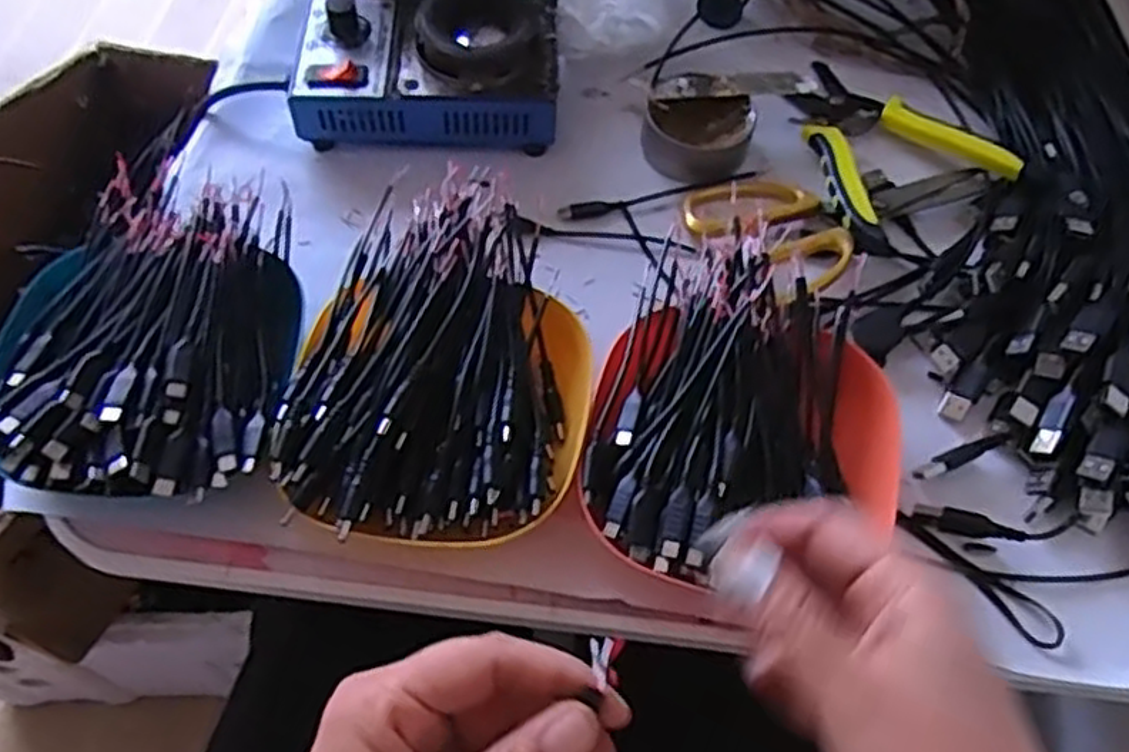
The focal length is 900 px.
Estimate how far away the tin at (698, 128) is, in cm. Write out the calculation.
Edges: (640, 128), (755, 127)
True size parallel to the image plane ≈ 6.8 cm
Size in the image = √((755 − 640)² + (128 − 127)²) = 115 px
Distance from the camera = focal length × true size / size in the image = 900 × 6.8 / 115 = 53.2 cm
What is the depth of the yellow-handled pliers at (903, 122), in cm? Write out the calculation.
Edges: (811, 66), (1025, 166)
True size parallel to the image plane ≈ 13.9 cm
Size in the image = √((1025 − 811)² + (166 − 66)²) = 236 px
Distance from the camera = focal length × true size / size in the image = 900 × 13.9 / 236 = 53.0 cm
